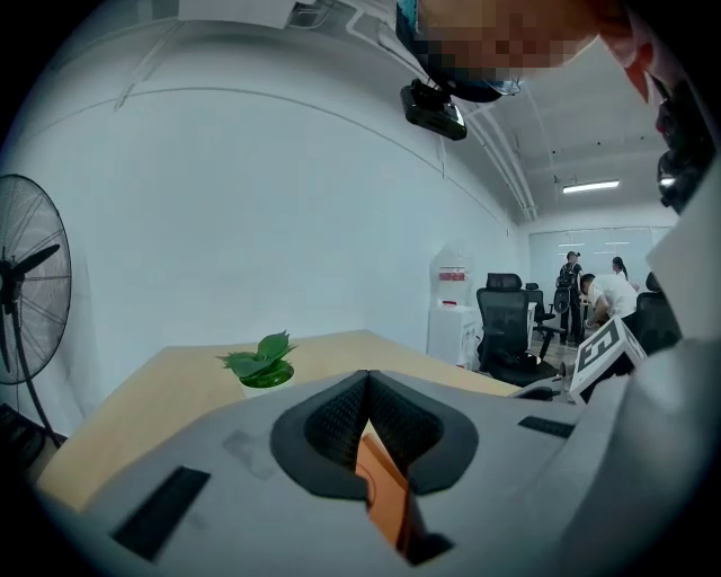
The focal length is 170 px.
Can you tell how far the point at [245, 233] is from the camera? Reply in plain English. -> Maybe 618mm.
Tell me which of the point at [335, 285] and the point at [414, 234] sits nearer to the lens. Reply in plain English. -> The point at [335, 285] sits closer.
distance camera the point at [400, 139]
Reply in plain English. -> Depth: 1090mm.
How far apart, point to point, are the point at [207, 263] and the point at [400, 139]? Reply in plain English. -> Looks like 1534mm.
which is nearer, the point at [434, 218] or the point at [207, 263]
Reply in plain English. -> Looks like the point at [207, 263].
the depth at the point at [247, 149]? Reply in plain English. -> 572mm.
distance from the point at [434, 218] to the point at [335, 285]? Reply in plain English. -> Around 1028mm.
